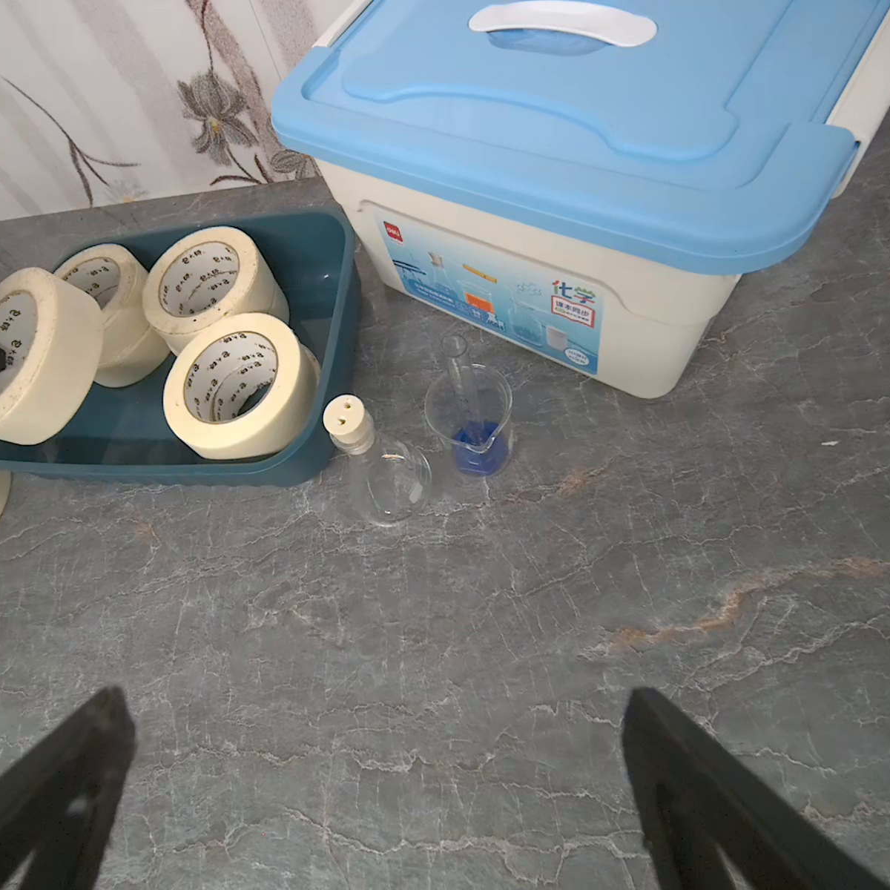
After going 90 millimeters forward, am I still short of the storage box seen at <566, 180>?

Yes

What planar move lines the claw up with the storage box seen at <566, 180>, no forward motion, in mm?

Right: 92 millimeters / up: 81 millimeters

